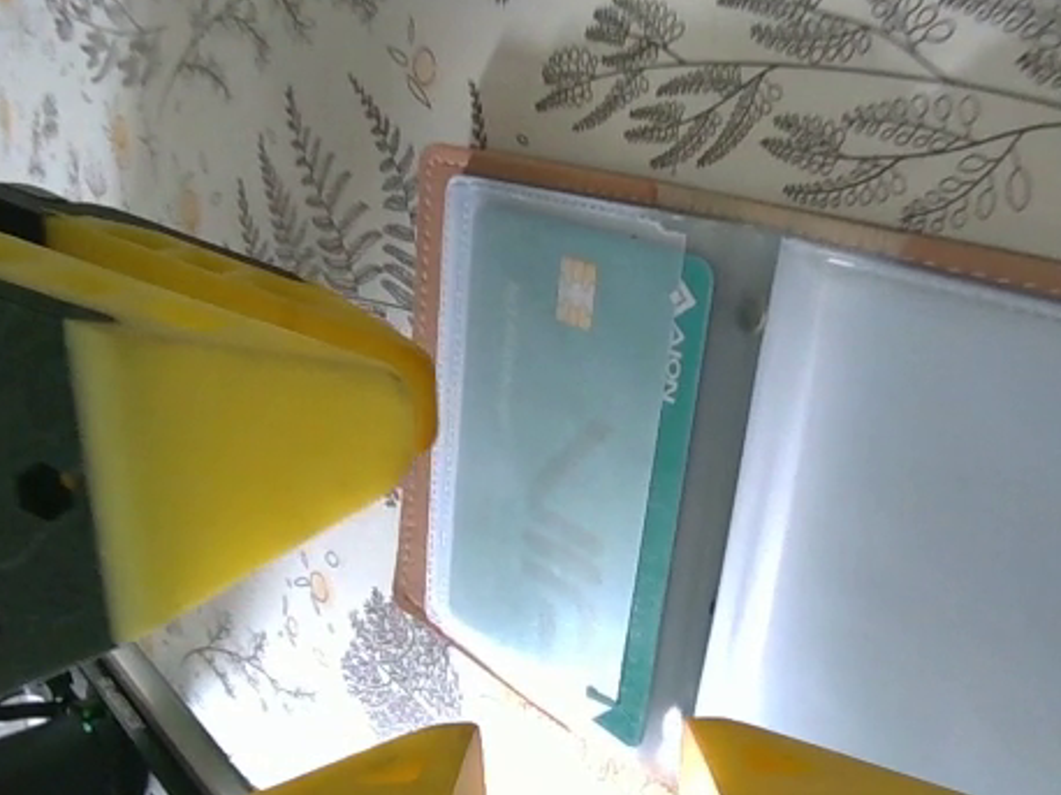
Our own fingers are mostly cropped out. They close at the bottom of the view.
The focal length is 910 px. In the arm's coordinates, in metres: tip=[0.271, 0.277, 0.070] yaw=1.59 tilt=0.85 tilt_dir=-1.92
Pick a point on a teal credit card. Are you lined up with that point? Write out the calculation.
Teal credit card: at (561, 471)
Spot straight below the gripper: (825, 633)
Error right in the picture ≈ -0.050 m
Error up in the picture ≈ 0.016 m
Picture right, in the arm's axes = (cos(yaw), sin(yaw)) = (cos(1.59), sin(1.59)) = (-0.019, 1.000)
Picture up, in the arm's axes = (-sin(yaw), cos(yaw)) = (-1.000, -0.019)
Move = error right × picture right + error up × picture up = -0.050 × (-0.019, 1.000) + 0.016 × (-1.000, -0.019) = (-0.015, -0.050) m
Target = tip + move = (0.271, 0.277) + (-0.015, -0.050) = (0.256, 0.227) m
Length of the move = √((-0.015)² + (-0.050)²) = 0.052 m
Lined up (within 0.02 m)? 0.052 ≥ 0.02, so no
